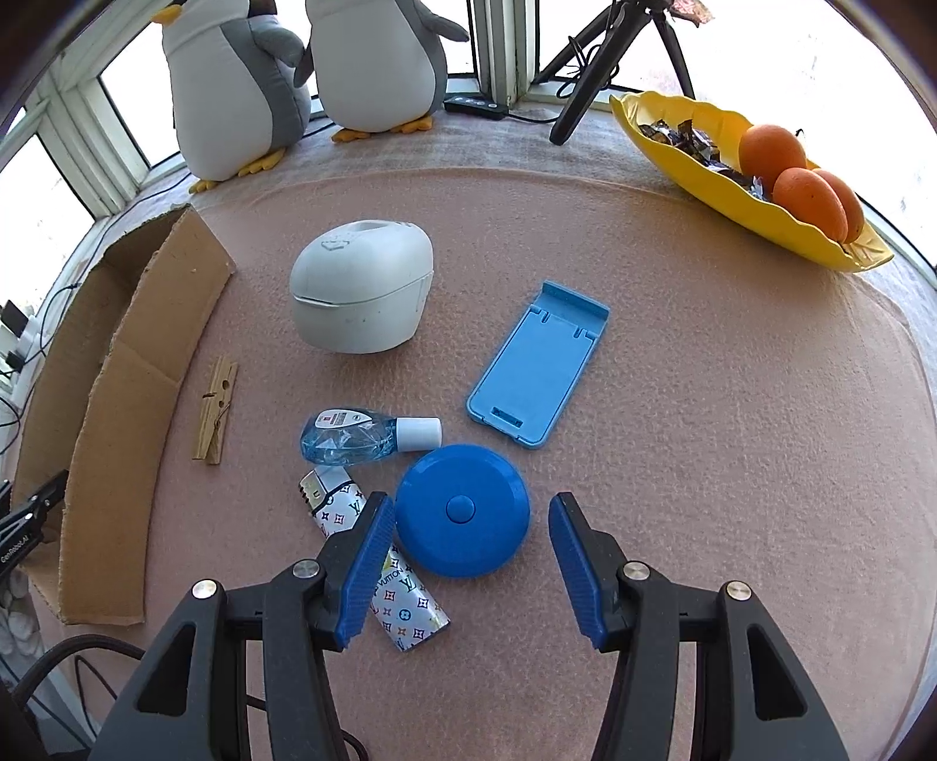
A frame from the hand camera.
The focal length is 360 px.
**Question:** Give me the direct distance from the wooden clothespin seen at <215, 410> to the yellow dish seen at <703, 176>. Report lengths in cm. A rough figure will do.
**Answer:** ~31cm

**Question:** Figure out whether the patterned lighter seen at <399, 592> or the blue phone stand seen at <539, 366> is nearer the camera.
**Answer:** It's the patterned lighter.

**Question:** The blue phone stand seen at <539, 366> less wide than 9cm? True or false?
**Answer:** True.

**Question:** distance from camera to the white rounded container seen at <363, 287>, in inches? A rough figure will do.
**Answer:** Around 5in.

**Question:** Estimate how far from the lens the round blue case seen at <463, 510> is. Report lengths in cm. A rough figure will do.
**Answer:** Maybe 13cm.

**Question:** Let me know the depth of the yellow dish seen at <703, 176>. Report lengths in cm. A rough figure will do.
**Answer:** Depth: 15cm.

